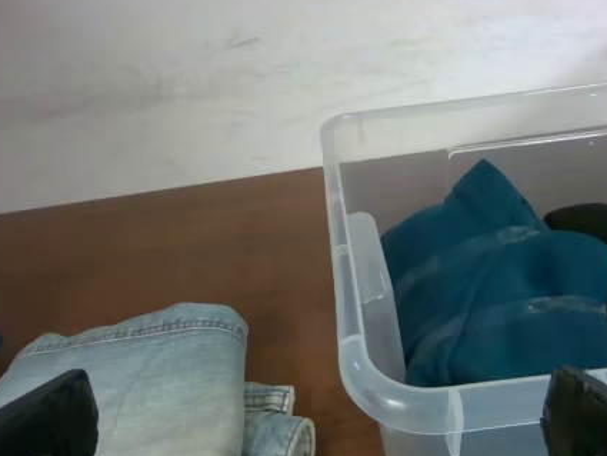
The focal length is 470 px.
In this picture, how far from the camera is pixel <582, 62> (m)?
The camera is 0.566 m from pixel <582, 62>.
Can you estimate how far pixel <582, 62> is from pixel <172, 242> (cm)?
It's about 54.5 cm.
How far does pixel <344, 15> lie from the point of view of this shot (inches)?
About 21.0 in from the camera.
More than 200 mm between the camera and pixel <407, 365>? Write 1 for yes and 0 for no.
1
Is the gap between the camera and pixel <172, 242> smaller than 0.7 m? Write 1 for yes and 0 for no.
1
